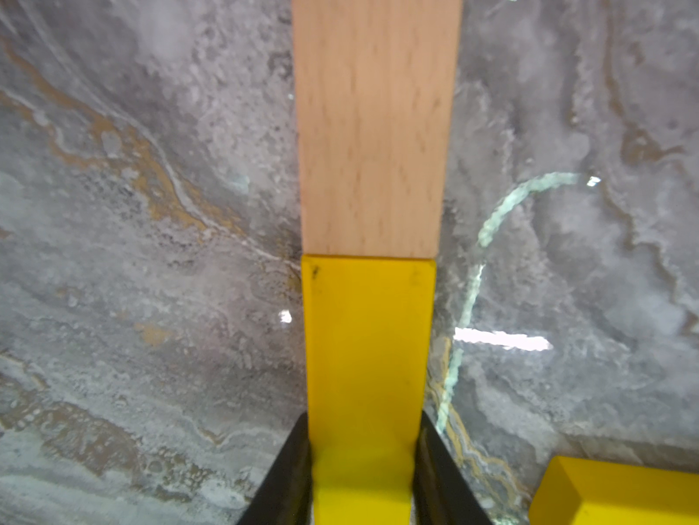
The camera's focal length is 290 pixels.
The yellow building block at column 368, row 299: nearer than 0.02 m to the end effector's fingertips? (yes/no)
no
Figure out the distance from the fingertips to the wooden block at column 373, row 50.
9.5 cm
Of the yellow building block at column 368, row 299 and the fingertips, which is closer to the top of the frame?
the yellow building block at column 368, row 299
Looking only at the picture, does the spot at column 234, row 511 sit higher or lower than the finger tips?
lower
